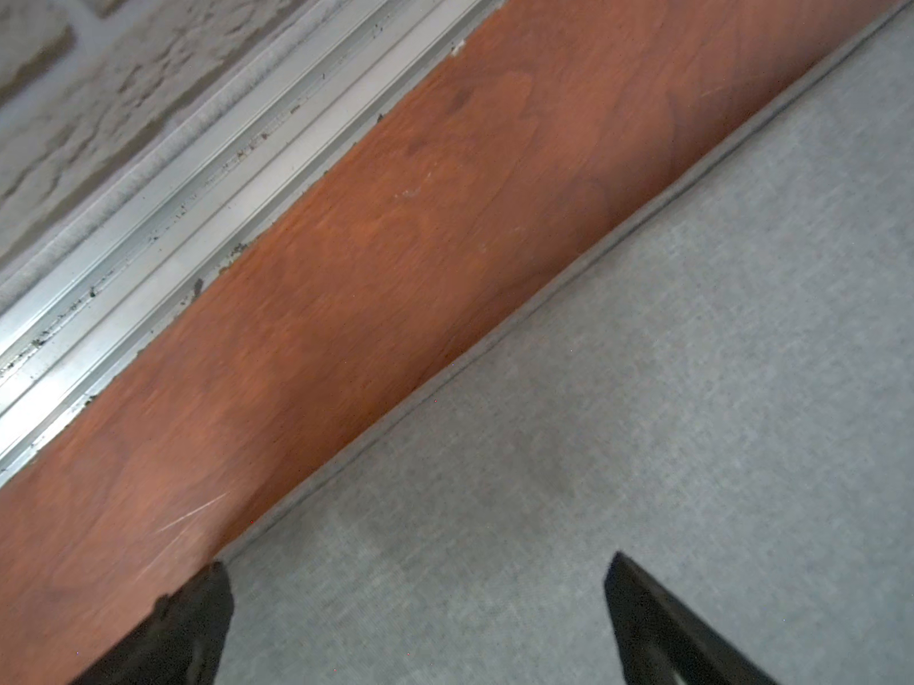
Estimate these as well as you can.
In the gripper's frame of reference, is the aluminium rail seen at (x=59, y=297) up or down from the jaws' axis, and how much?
Up: 40 mm.
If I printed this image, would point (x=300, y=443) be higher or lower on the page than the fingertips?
Higher.
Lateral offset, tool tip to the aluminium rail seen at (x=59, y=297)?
Left: 133 mm.
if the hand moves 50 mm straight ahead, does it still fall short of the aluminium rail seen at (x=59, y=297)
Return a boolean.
True
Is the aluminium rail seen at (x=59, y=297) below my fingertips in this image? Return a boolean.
False.
